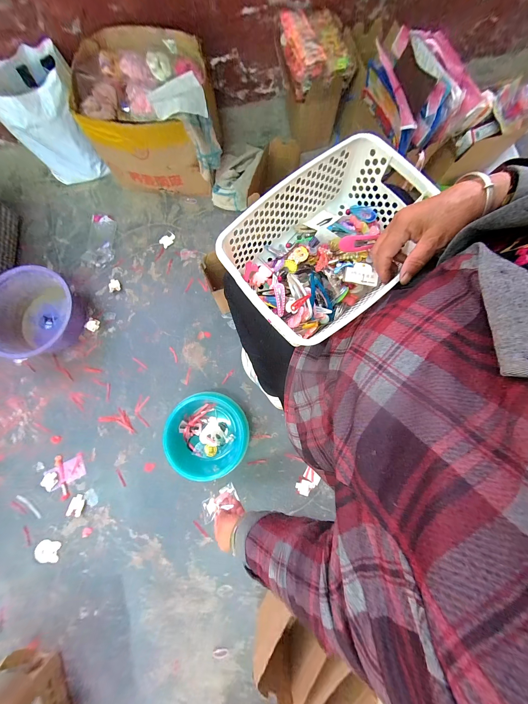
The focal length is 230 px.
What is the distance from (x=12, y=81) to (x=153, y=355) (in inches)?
41.07

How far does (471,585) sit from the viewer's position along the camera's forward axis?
99 millimetres

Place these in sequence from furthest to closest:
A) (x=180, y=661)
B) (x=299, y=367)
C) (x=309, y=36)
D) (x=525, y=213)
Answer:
(x=309, y=36), (x=180, y=661), (x=299, y=367), (x=525, y=213)

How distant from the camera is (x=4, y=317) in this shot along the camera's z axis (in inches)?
30.20

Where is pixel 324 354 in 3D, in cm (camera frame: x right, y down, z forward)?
(8.8, 0.3, 33.9)

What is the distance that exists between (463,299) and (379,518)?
0.177 metres

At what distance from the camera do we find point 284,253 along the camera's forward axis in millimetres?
406

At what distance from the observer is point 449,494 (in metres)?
0.120

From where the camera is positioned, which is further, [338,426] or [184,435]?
[184,435]

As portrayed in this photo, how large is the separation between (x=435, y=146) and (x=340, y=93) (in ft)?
1.170

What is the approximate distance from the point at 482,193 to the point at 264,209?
0.247 m

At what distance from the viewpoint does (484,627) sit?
0.299ft

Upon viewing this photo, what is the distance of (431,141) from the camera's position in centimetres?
65.0

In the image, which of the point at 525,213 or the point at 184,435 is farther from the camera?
the point at 184,435

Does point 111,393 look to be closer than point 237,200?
Yes

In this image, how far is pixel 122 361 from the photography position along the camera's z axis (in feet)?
2.580

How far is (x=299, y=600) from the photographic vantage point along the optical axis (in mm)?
276

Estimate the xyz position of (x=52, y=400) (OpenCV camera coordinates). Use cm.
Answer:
(-69.2, 15.8, 76.2)

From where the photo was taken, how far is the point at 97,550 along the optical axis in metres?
0.686

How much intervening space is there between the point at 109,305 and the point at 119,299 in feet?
0.134

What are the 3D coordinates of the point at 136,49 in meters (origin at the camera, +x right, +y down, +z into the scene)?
(-0.391, -0.930, 0.714)

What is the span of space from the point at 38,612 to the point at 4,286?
984 mm

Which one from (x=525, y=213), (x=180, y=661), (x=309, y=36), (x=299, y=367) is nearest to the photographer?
(x=525, y=213)
